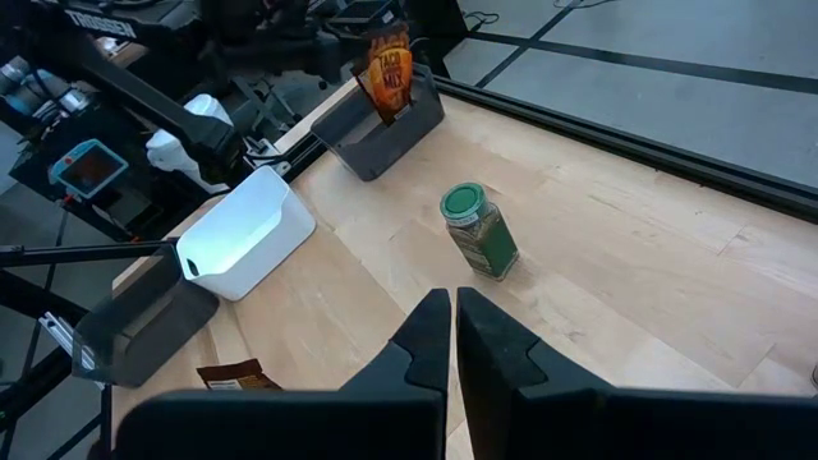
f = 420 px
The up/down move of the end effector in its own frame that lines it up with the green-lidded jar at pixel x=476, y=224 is 0.070 m down.
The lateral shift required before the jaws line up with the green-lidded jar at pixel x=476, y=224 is 0.049 m right.
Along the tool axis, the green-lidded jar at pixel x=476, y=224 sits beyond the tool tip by 0.262 m.
